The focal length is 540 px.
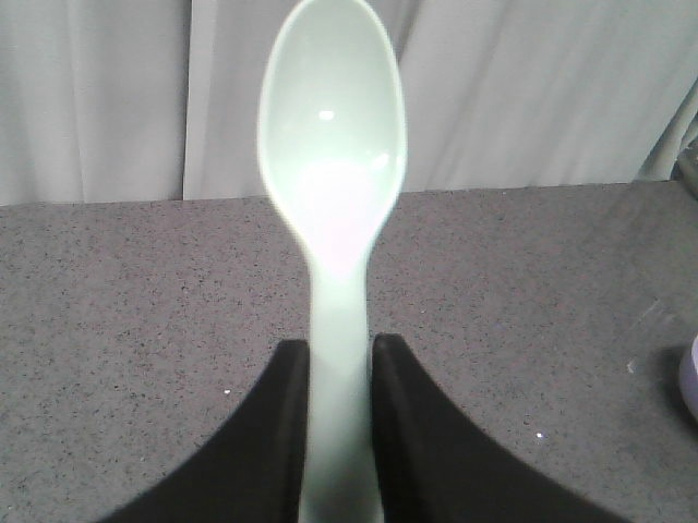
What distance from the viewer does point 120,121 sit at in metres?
0.553

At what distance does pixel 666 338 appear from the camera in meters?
0.635

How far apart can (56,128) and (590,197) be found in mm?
721

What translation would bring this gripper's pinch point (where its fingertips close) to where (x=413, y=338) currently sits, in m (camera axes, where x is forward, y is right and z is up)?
(0.445, 0.081, -0.073)

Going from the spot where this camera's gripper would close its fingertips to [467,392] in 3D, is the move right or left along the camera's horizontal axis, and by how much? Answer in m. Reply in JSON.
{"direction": "right", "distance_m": 0.127}

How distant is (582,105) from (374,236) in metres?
0.719

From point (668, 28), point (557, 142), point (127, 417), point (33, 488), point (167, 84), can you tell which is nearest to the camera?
point (33, 488)

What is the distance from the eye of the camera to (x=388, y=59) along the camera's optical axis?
5.77 inches

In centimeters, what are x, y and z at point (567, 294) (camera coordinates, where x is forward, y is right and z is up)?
(65.8, 27.8, -6.7)

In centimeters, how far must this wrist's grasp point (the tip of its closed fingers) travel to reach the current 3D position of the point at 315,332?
1.2

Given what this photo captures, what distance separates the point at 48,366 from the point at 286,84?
0.420 m

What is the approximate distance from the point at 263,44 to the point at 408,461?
0.523 m

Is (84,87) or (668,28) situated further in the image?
(668,28)

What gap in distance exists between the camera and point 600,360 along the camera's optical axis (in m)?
0.591

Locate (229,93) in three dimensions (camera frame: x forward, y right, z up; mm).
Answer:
(560, -109, 150)

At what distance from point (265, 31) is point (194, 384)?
0.341 meters

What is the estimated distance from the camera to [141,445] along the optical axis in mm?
432

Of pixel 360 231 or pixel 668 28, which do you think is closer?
pixel 360 231

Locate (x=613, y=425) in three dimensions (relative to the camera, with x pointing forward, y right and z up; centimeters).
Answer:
(53.4, 27.0, -18.2)

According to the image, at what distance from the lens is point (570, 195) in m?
0.821

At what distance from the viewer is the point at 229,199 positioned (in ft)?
2.173

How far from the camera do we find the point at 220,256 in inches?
23.36

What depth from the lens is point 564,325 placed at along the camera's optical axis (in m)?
0.620

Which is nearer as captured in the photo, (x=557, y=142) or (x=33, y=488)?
(x=33, y=488)

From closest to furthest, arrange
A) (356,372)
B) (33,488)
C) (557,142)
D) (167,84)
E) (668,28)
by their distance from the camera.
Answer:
(356,372) < (33,488) < (167,84) < (668,28) < (557,142)

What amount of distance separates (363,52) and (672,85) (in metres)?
0.776

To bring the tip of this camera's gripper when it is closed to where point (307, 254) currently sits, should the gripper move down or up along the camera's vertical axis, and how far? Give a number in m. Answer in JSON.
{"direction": "up", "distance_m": 0.026}
